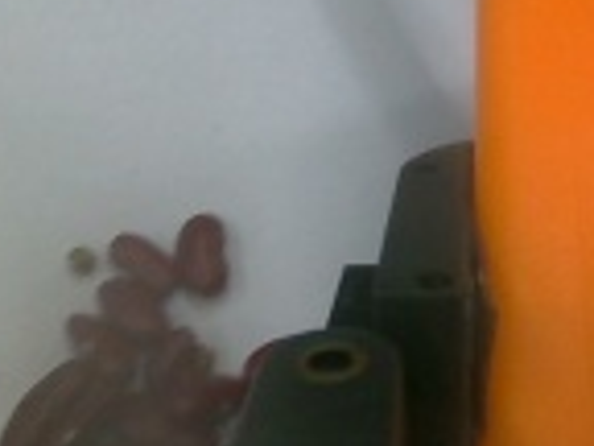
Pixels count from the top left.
**Question:** Say the depth of the spot at pixel (381, 390).
(A) 3.4cm
(B) 26.7cm
(C) 13.5cm
(D) 6.8cm
**Answer:** D

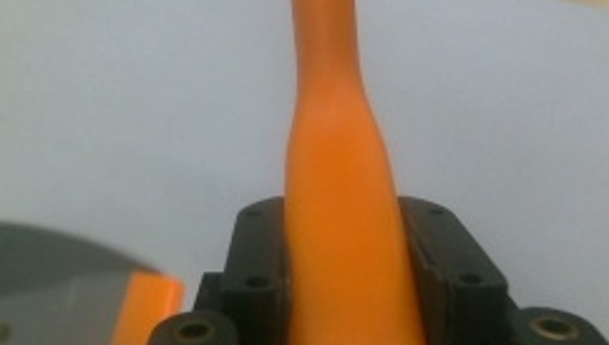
**Question:** Say the depth of the spot at pixel (41, 147).
(A) 23.6cm
(B) 36.5cm
**Answer:** A

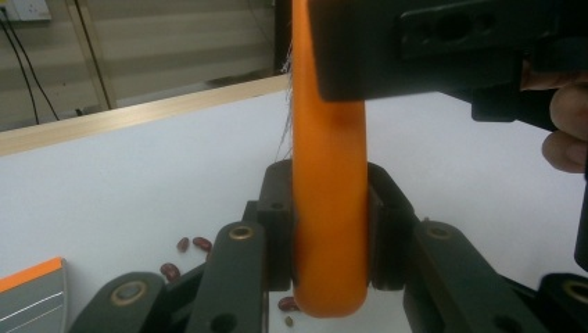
**Question:** Say the depth of the spot at pixel (7, 194).
(A) 24.6cm
(B) 13.9cm
**Answer:** A

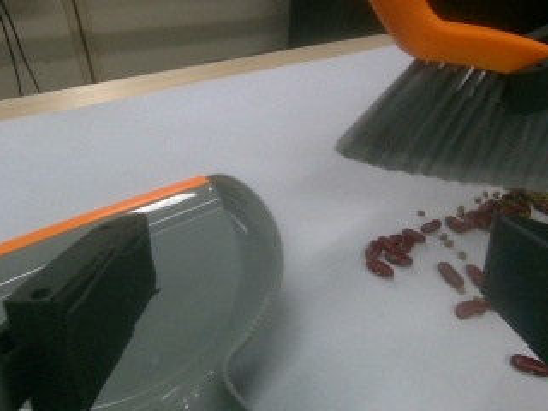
**Question:** Say the depth of the spot at pixel (139, 134).
(A) 45.6cm
(B) 32.1cm
**Answer:** B

